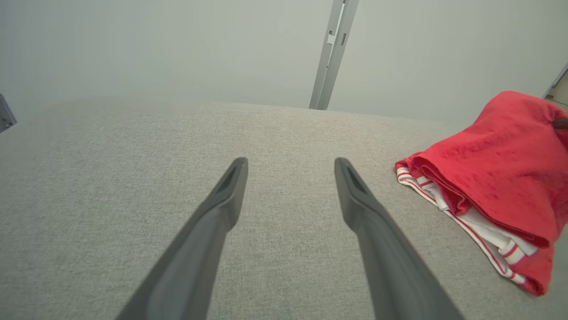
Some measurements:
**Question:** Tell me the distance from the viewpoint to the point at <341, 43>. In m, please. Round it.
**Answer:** Estimated at 0.69 metres.

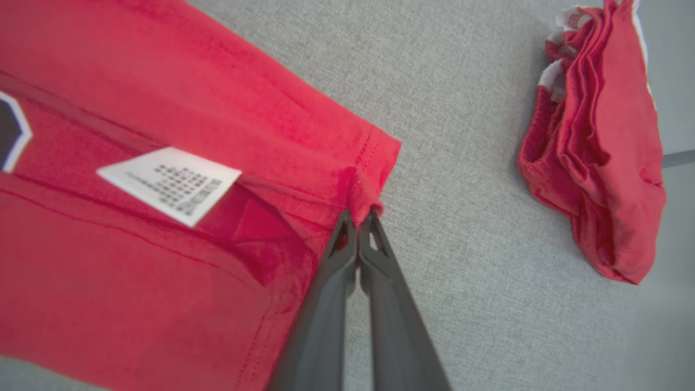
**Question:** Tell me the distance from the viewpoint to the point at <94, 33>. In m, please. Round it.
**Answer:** Estimated at 0.11 metres.

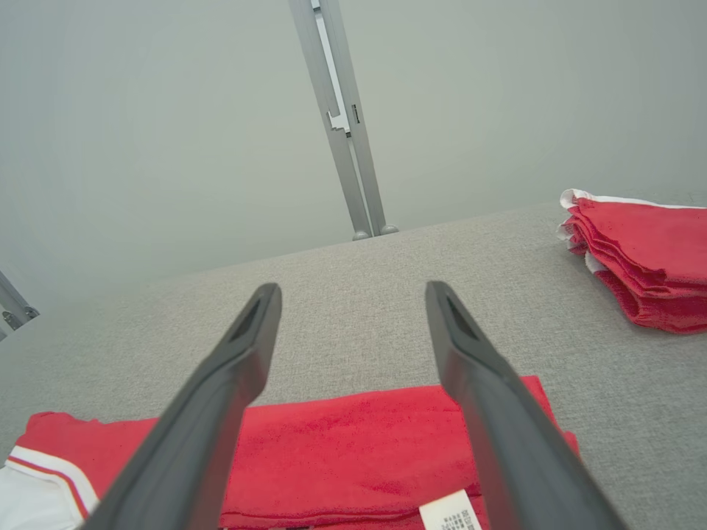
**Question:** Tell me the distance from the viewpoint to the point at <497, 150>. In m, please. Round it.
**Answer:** Estimated at 0.72 metres.

